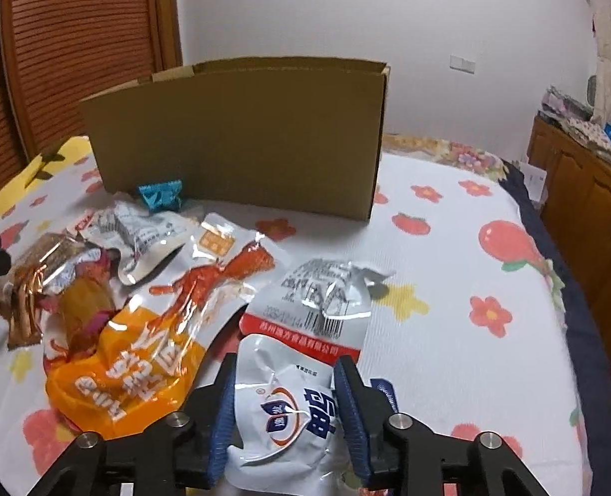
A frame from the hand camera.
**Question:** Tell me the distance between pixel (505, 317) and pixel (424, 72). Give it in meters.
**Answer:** 1.983 m.

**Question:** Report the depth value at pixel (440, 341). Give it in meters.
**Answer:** 0.158 m.

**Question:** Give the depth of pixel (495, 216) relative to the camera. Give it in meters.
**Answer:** 0.273 m.

